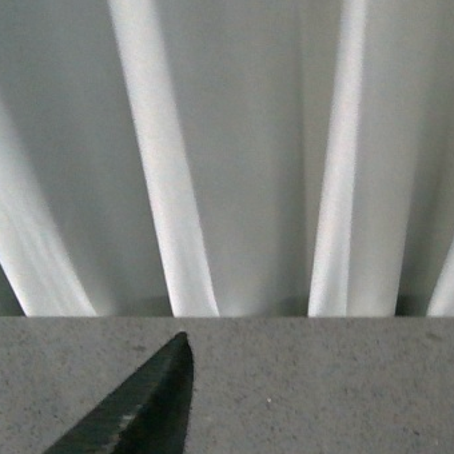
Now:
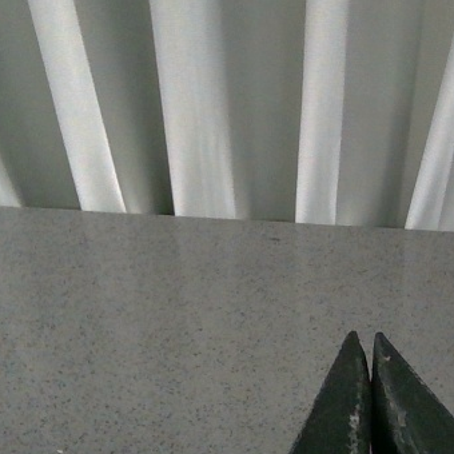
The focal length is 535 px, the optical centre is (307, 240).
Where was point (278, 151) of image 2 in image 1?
[134, 236]
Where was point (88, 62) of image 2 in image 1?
out of view
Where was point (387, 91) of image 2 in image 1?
[256, 166]
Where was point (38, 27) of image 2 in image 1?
out of view
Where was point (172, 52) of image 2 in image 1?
out of view
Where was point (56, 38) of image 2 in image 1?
out of view
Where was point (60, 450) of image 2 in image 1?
out of view
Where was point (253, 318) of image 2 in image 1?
out of view
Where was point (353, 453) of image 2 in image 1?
on the gripper
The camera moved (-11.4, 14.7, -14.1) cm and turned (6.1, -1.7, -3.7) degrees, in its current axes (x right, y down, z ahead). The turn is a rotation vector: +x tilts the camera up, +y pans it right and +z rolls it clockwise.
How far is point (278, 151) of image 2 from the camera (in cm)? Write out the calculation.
Match in image 1: (134, 236)
Lens distortion: small
With the camera's turn undone = (134, 236) rotated by (-6.1, 1.7, 3.7) degrees = (150, 282)
Shift in y = 282 − 151 = 131 px
Pixels from centre = 282 − 240 = 42 px
Depth = (focal length × move down − pixels from centre × move ahead) / shift = (535 × 14.7 − 42 × (-14.1)) / 131 = (7864.5 − (-592.2)) / 131 = 8456.7 / 131 = 64.6 cm
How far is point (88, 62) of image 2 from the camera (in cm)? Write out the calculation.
Match in image 1: out of view, so can't triangulate
Estimated depth ≈ 55.0 cm
